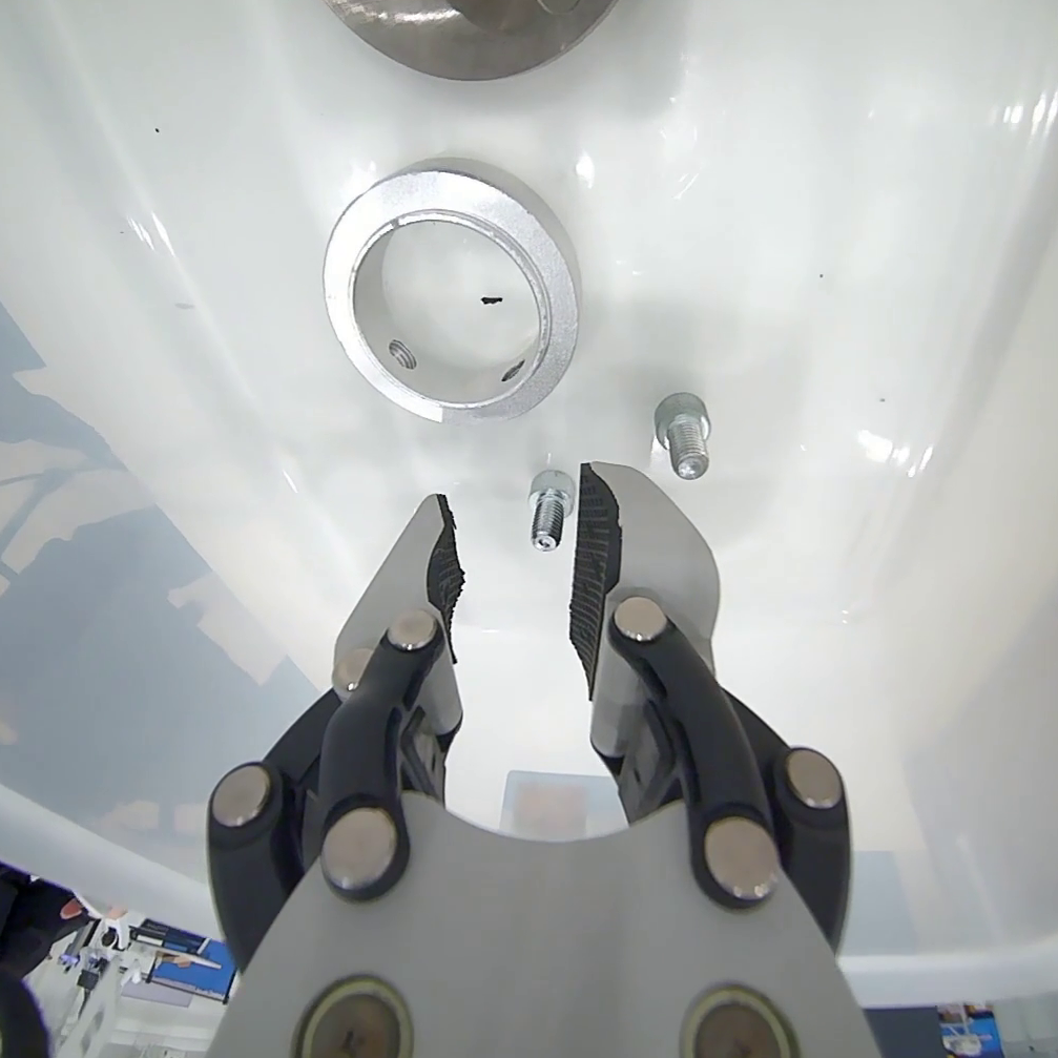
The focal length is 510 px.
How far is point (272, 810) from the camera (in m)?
0.07
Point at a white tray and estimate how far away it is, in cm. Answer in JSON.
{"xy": [958, 287], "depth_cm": 9.2}
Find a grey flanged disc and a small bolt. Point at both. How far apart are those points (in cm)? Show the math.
Grey flanged disc: pixel (464, 13), depth ≈ 6.8 cm
Small bolt: pixel (547, 512), depth ≈ 13.1 cm
Offset across the image ≈ 7.3 cm
Depth offset = 13.1 - 6.8 = 6.3 cm
Distance = √(offset across the image² + depth offset²) = √(7.3² + 6.3²) = 9.6 cm
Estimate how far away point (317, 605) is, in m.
0.19
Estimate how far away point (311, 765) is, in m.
0.07
